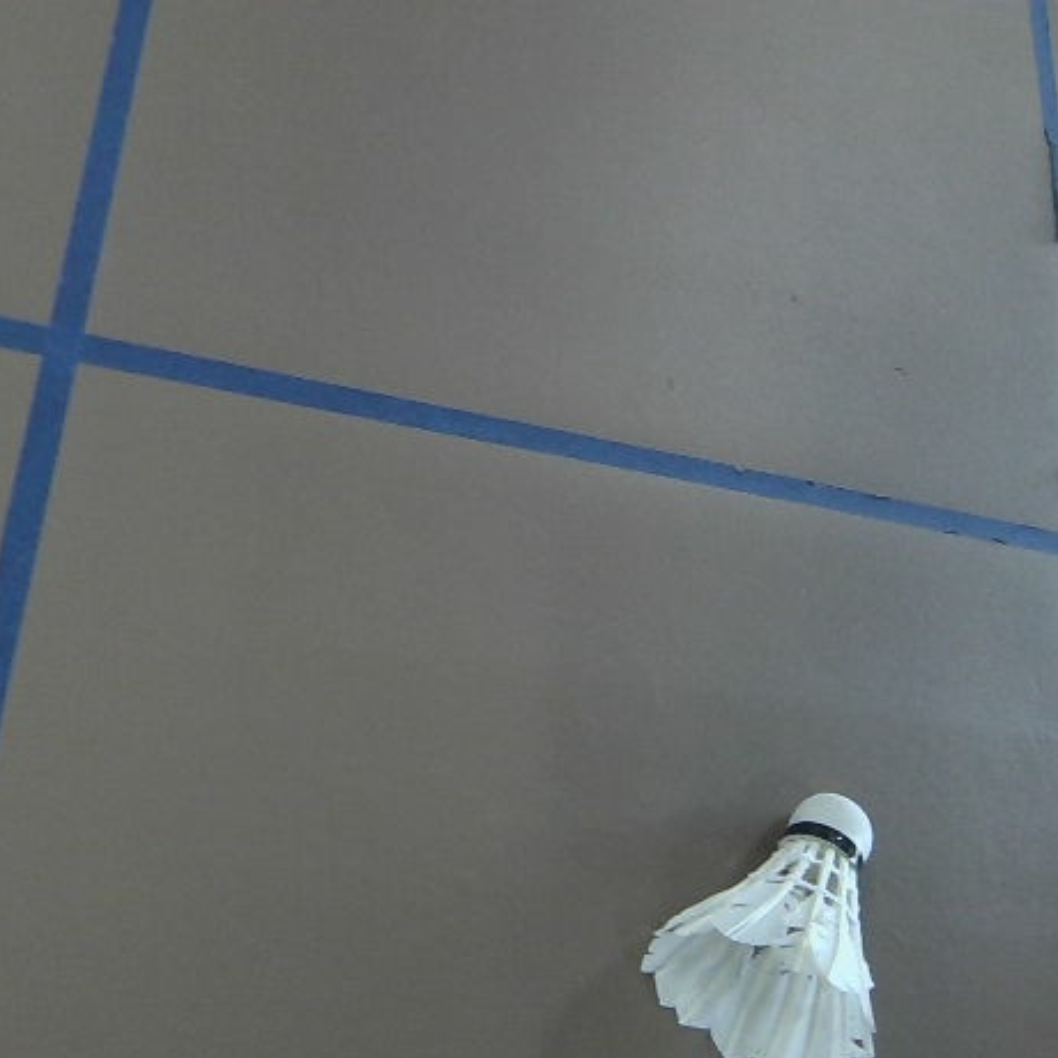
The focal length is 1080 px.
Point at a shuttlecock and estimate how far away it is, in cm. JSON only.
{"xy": [762, 1001], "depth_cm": 34.4}
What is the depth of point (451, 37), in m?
0.410
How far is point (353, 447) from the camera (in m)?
0.356
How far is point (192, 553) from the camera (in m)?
0.330
